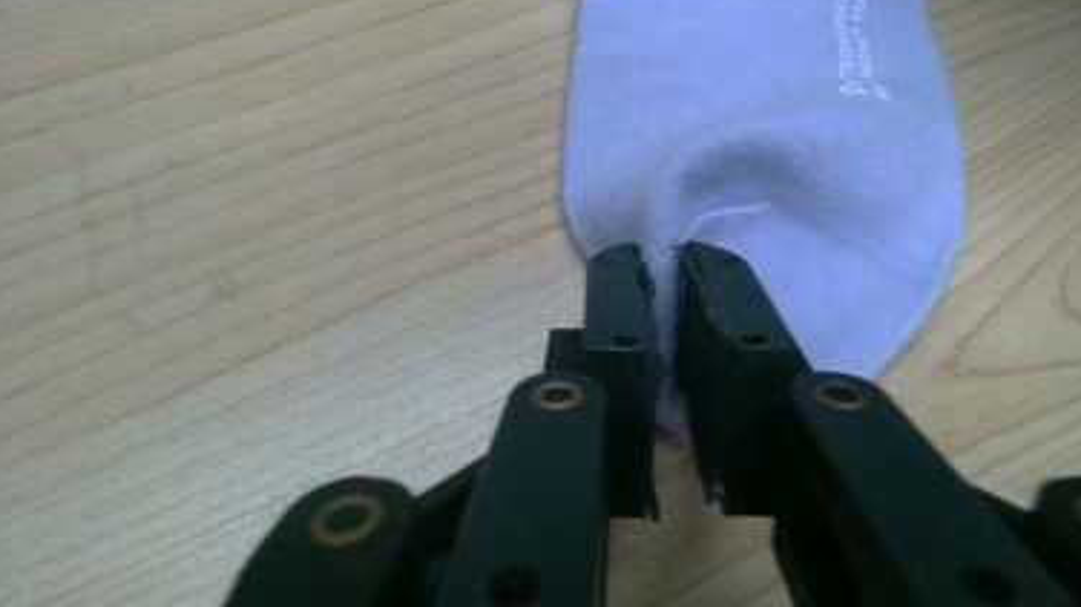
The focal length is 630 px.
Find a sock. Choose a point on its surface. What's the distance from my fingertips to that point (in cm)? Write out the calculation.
Where the fingertips would meet: pixel (651, 303), depth ≈ 11.4 cm
Sock: pixel (766, 145), depth ≈ 10.7 cm
Forward = object depth - fingertip depth = 10.7 - 11.4 = -0.7 cm
Right of the fingertips ≈ 1.9 cm
Down from the fingertips ≈ -2.8 cm
Total distance = sqrt(forward^2 + right^2 + down^2) = sqrt((-0.7)^2 + 1.9^2 + (-2.8)^2) = 3.5 cm
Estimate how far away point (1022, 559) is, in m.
0.046
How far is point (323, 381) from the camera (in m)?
0.108
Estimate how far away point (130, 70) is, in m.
0.132
